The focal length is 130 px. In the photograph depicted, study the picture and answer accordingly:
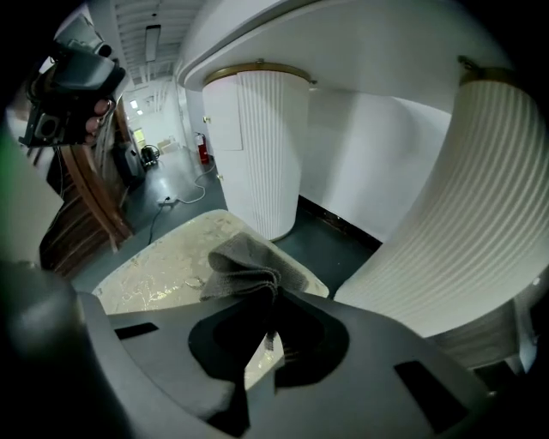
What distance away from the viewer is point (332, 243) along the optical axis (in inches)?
30.19

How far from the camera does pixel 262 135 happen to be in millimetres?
357

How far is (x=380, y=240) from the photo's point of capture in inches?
25.99

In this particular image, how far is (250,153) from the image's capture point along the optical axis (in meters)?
0.399

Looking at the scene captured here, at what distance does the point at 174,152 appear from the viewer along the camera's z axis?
2.518 m

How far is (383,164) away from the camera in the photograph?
482mm

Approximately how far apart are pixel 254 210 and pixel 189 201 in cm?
86.3

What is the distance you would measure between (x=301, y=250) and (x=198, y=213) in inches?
32.46

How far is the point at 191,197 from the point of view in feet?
3.640

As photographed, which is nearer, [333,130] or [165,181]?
[333,130]

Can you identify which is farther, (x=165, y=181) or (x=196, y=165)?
(x=196, y=165)

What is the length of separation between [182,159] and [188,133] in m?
0.645

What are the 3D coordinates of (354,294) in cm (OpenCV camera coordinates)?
(27.9, 24.9, 37.0)

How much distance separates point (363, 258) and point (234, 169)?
84.3cm

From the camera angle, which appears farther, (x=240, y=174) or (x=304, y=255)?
(x=304, y=255)

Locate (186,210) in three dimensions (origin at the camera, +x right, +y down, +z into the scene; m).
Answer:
(-0.738, -0.102, 0.974)

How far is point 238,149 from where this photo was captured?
395mm

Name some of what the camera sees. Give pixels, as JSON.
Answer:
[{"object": "seat", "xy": [153, 279]}, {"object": "wooden chair", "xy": [86, 206]}, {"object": "cloth", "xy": [249, 266]}]
